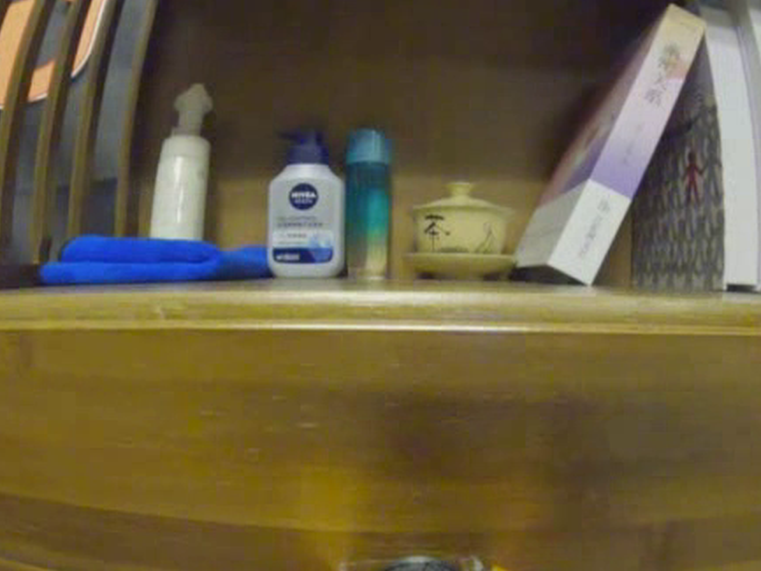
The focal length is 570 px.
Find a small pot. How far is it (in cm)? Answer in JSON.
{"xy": [456, 224], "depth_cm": 39.3}
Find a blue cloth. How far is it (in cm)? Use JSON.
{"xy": [104, 259], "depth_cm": 32.2}
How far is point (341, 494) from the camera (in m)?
0.131
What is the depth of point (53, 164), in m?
0.315
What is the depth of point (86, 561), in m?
0.134
